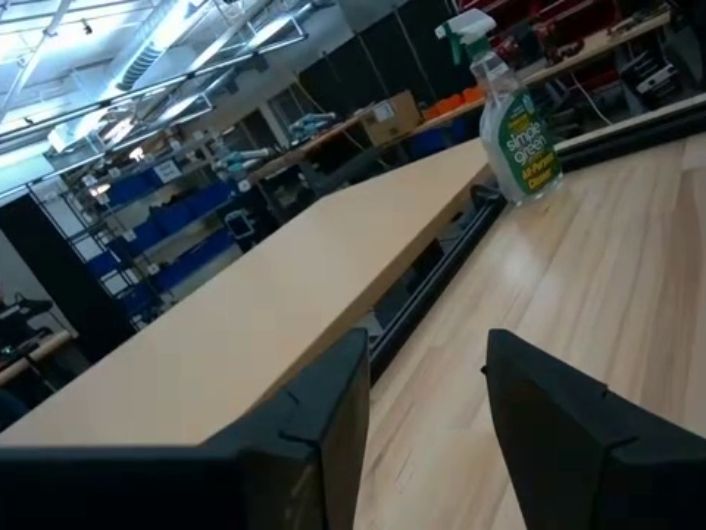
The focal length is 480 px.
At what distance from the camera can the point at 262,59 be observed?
5.262 metres

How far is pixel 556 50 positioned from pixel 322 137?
6.246 feet

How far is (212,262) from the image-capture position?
4.689 metres

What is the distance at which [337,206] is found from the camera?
123.8cm

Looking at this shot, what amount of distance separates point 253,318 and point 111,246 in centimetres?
408.9

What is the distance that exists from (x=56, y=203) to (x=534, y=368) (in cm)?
554.6

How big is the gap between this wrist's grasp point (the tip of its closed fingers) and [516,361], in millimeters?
25

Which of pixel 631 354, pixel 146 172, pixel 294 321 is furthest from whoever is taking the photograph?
pixel 146 172

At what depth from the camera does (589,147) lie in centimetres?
73.3

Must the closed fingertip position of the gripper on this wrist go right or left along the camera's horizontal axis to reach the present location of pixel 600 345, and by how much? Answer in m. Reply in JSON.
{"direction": "right", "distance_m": 0.171}

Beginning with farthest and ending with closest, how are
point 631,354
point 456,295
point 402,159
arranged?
point 402,159, point 456,295, point 631,354

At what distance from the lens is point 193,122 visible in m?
5.283

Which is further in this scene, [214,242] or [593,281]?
[214,242]

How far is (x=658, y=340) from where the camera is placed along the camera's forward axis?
0.322 metres

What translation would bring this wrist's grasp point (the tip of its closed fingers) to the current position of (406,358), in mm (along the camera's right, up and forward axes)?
(35, -75, 374)

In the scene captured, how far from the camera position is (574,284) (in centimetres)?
44.1

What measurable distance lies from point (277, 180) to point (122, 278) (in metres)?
1.590

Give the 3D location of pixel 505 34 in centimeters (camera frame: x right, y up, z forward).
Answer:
(102.9, 155.5, 313.2)

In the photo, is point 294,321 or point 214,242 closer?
point 294,321

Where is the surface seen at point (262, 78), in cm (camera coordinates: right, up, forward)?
(-97.3, 203.0, 530.9)

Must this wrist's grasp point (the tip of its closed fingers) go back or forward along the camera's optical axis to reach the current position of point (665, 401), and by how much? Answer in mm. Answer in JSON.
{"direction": "forward", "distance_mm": 169}

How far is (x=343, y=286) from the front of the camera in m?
0.662

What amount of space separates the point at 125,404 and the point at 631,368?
2.097ft

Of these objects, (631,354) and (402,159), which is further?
(402,159)

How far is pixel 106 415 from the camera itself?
0.679 m

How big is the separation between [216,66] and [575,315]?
564.7cm

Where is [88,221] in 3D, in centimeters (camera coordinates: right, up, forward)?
(-250.8, 41.4, 477.5)
